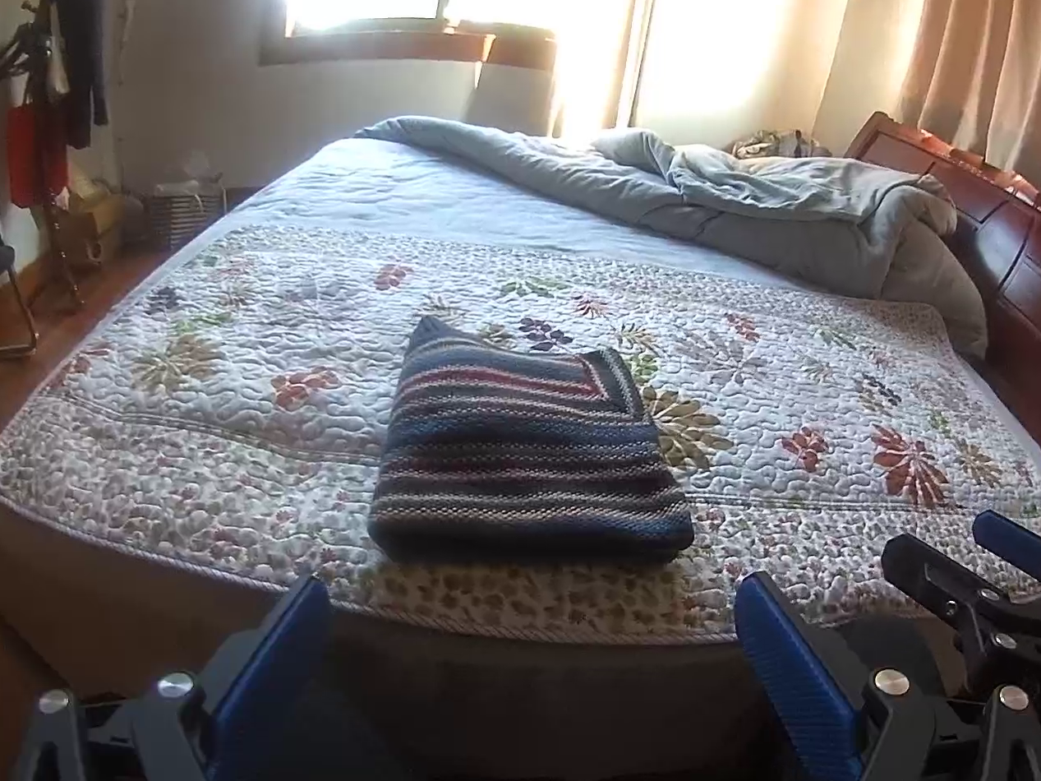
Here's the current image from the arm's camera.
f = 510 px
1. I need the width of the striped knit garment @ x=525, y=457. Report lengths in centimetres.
Around 24.4 centimetres.
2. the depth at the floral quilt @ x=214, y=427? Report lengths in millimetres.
Around 439 millimetres.
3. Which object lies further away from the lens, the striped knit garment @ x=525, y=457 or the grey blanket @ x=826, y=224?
The grey blanket.
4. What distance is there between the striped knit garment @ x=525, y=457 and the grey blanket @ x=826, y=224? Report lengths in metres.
Around 1.084 metres.
